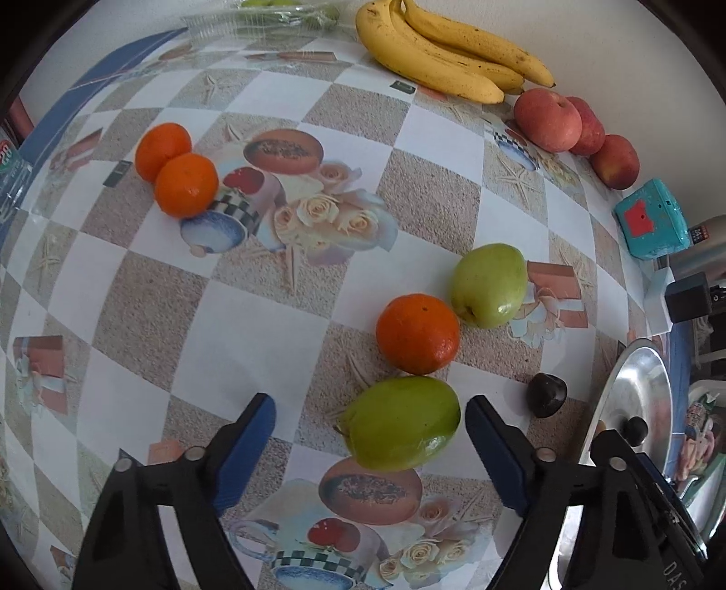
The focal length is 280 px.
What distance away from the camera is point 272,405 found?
0.109 metres

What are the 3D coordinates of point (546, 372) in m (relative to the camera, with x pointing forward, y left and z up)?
(0.150, -0.115, -0.034)

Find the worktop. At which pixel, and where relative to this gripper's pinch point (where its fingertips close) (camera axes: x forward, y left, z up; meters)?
(218, 363), offset (-0.015, 0.070, 0.014)

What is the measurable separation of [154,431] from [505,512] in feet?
0.667

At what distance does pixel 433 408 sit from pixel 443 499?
0.069m

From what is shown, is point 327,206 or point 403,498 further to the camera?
point 327,206

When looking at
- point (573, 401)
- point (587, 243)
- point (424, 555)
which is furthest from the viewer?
point (587, 243)

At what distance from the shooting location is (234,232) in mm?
129

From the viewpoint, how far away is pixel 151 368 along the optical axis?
107mm

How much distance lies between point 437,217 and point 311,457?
0.146 m

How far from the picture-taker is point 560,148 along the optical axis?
0.183 meters

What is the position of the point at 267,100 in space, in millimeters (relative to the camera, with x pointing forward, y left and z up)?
(148, 74, 162)

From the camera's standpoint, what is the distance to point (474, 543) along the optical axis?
11.9cm

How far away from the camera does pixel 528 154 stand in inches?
7.52

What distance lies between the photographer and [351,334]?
13.1 centimetres

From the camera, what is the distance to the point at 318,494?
0.368 ft

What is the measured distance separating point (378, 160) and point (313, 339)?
4.56 inches

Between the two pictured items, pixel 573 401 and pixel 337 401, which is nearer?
pixel 337 401
